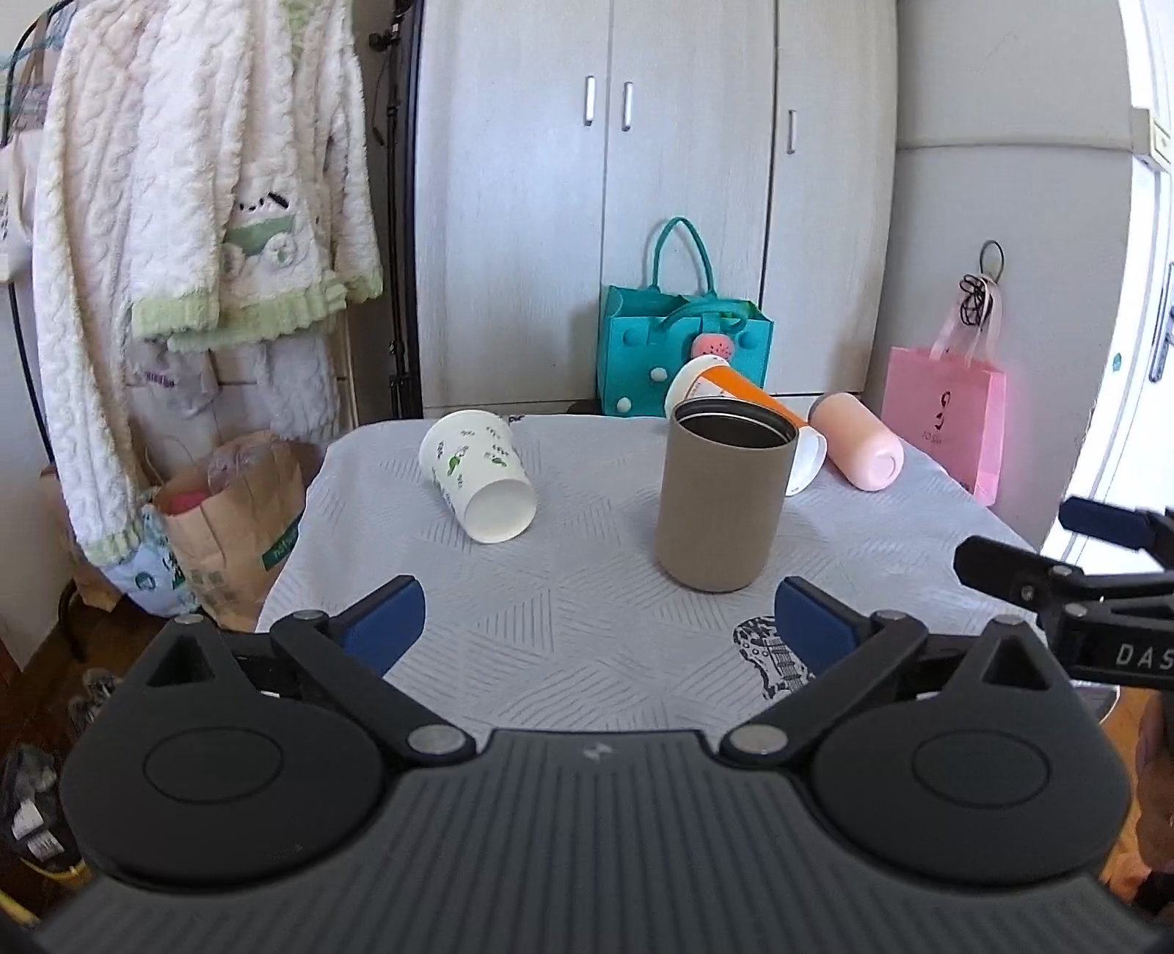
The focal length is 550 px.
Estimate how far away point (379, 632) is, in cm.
10.9
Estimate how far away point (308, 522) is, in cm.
32.2
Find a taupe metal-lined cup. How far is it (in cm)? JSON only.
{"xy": [731, 452], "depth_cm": 27.8}
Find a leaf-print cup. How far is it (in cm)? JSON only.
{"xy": [470, 459], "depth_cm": 35.1}
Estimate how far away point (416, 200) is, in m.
0.871
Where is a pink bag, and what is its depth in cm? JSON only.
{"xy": [943, 398], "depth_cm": 90.8}
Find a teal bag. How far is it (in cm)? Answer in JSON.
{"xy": [650, 329], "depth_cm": 86.8}
